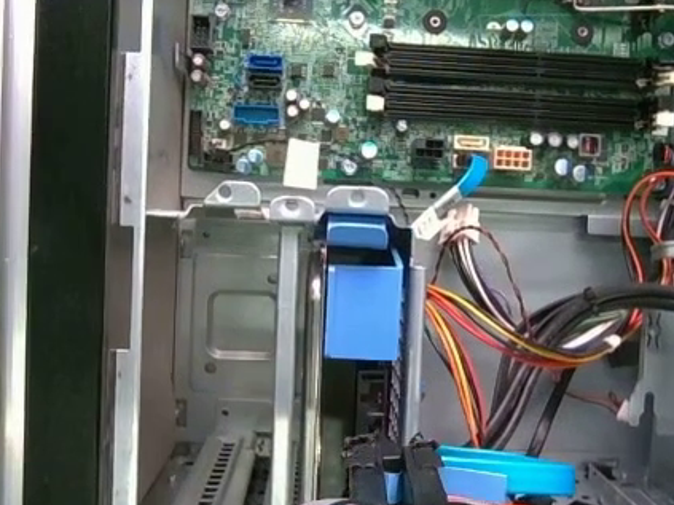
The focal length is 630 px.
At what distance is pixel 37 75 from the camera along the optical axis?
15.3 cm

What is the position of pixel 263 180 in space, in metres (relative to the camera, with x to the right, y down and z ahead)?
(-0.036, -0.035, 0.311)

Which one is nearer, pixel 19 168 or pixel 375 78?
pixel 375 78

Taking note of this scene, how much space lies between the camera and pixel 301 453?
185mm

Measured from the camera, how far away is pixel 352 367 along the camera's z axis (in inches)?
7.11

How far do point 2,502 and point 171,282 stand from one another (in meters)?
0.151

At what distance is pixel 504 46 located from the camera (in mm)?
310

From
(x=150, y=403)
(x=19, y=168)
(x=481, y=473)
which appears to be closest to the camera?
(x=481, y=473)

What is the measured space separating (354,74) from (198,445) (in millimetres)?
204

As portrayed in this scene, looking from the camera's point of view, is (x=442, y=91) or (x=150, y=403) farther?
(x=442, y=91)

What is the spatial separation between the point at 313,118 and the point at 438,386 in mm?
152

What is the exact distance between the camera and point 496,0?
1.013 ft

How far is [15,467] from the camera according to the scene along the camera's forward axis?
1.087 ft

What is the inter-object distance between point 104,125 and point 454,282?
0.211 meters

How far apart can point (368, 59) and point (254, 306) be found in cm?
13.6

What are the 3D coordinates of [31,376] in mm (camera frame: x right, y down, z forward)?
(-76, 31, 157)

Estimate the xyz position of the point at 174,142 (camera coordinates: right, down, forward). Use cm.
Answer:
(-7.6, -5.1, 29.5)

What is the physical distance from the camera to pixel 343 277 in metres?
0.175

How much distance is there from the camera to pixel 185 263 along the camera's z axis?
32.5 centimetres

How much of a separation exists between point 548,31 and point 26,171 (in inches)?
10.82

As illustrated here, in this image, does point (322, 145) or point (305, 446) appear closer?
point (305, 446)

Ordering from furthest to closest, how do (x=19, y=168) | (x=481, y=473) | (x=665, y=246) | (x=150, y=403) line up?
(x=19, y=168) > (x=665, y=246) > (x=150, y=403) > (x=481, y=473)

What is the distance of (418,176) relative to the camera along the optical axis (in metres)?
0.313
